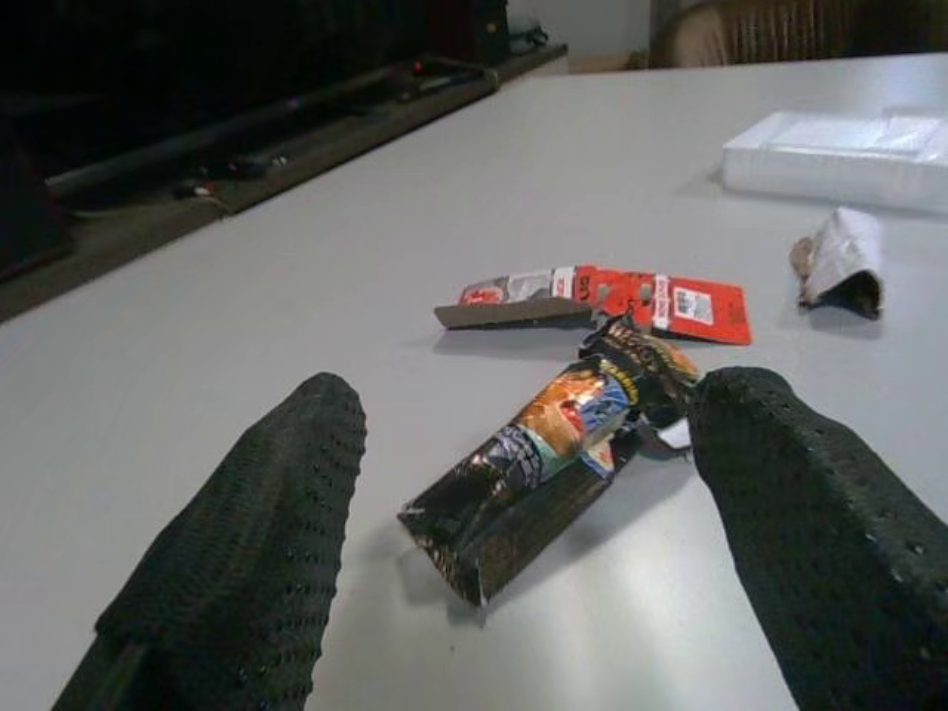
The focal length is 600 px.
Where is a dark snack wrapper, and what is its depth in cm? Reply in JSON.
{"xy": [482, 522], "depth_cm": 18.3}
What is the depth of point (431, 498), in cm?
18.6
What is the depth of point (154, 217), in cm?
88.8
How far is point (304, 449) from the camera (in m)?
0.077
